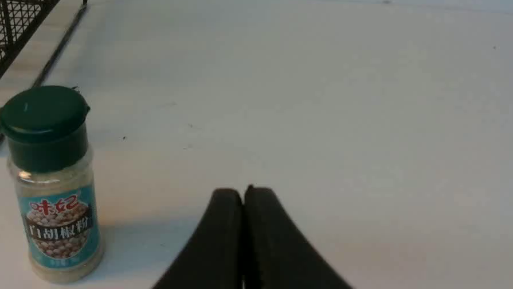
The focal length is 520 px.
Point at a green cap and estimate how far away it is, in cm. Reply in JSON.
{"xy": [40, 123], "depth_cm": 22.1}
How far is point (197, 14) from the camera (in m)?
0.543
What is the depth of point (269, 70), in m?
0.461
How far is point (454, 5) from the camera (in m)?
0.583
